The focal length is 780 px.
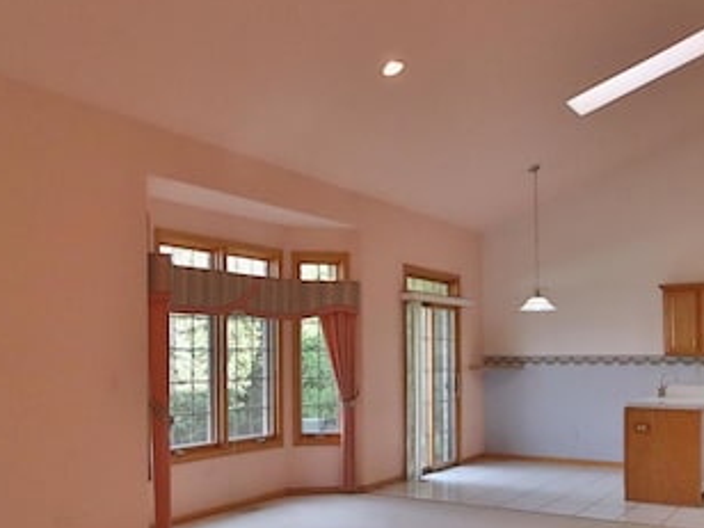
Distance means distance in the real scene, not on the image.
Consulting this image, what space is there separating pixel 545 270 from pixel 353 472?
12.0 feet

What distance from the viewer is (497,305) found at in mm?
9545

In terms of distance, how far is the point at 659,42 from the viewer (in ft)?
19.5

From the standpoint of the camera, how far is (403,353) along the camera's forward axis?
7729 mm

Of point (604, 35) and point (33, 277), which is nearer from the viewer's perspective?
point (33, 277)

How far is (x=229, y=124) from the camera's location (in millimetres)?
5393

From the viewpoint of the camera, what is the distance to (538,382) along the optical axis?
363 inches

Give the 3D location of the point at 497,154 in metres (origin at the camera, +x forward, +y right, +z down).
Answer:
(7.38, 1.31, -0.98)

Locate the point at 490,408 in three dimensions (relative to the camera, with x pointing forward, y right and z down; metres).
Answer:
(9.52, 1.66, 1.76)

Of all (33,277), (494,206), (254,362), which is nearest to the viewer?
(33,277)

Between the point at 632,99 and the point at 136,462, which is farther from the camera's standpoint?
the point at 632,99

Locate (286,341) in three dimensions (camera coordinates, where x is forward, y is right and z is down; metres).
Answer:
(6.97, -0.59, 0.70)

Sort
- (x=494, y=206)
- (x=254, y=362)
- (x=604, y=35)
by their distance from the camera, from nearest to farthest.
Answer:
(x=604, y=35)
(x=254, y=362)
(x=494, y=206)

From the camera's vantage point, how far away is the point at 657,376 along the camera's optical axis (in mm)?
8582

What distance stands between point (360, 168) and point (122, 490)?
332cm

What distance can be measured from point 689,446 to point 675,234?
2.79 m

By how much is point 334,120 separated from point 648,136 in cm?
396

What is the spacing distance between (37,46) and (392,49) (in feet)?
6.95

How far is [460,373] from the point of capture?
29.3 feet

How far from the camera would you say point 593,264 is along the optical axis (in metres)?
9.04

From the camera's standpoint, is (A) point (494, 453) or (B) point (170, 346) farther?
(A) point (494, 453)

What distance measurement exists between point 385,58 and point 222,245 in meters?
2.15

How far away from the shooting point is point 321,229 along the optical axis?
7131mm
